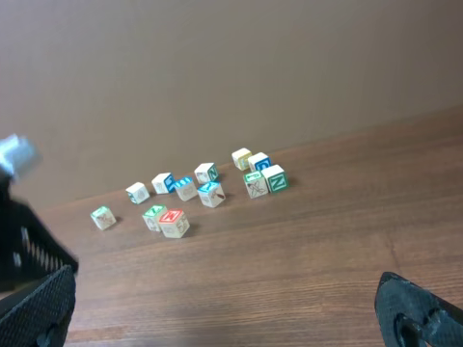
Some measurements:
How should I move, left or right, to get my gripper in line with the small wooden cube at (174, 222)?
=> Left, I think.
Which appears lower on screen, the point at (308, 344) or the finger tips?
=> The point at (308, 344) is lower in the image.
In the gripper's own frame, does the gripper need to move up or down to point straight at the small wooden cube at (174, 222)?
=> Move down.
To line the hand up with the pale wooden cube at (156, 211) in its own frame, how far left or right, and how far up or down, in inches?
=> Move the gripper 4.4 in to the left and 7.5 in down.
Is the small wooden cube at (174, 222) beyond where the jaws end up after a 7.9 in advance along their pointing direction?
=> Yep.
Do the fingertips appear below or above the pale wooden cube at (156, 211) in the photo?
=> In the photo, the fingertips are below the pale wooden cube at (156, 211).
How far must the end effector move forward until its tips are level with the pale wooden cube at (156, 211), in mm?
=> Around 353 mm to go.
